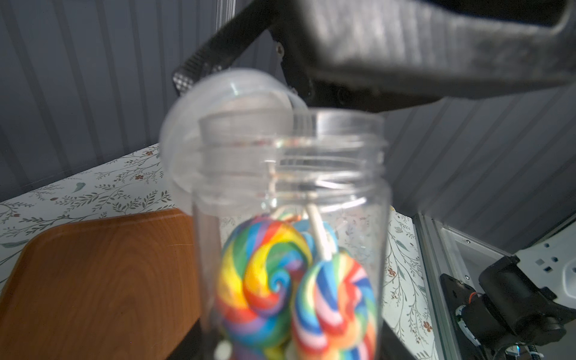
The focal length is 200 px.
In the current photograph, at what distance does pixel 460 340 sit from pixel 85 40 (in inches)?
30.94

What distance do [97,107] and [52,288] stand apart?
30.8cm

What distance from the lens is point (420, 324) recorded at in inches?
13.42

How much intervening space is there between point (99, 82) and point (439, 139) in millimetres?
755

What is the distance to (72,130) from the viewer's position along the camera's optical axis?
37.2cm

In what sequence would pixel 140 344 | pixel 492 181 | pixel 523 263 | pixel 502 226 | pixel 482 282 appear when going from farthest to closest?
1. pixel 502 226
2. pixel 492 181
3. pixel 482 282
4. pixel 523 263
5. pixel 140 344

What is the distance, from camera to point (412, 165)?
557 mm

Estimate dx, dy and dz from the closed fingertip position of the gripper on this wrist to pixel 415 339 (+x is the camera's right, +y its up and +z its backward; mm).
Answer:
(201, -187, -224)

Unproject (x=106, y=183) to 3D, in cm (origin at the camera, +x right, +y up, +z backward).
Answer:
(-35.5, -0.7, -39.5)

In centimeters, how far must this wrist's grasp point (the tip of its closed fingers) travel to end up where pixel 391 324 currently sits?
33.4

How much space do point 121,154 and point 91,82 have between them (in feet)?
0.507

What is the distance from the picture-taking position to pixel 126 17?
0.378 m

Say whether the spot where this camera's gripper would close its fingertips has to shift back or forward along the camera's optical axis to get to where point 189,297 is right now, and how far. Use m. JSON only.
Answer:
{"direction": "forward", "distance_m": 0.183}

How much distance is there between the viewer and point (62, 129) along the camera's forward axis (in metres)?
0.359

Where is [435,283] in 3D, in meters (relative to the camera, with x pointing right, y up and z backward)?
(0.306, -0.202, -0.419)

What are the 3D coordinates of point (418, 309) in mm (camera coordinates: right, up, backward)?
(235, -219, -361)

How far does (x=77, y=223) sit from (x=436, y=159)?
29.67 inches

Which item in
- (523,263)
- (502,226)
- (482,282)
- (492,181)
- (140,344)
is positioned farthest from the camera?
(502,226)

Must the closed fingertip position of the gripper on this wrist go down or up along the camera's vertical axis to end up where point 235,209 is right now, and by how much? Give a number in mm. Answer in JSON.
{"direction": "up", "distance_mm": 42}

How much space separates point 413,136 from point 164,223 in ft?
1.965

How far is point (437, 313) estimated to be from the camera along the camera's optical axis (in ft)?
1.198

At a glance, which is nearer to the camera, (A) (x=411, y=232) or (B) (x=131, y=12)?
(B) (x=131, y=12)

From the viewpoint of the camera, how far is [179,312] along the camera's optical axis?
0.262 meters

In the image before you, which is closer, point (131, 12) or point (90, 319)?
point (90, 319)

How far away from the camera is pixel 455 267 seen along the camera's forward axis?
1.543ft

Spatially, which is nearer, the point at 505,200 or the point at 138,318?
the point at 138,318

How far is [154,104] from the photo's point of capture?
49.8cm
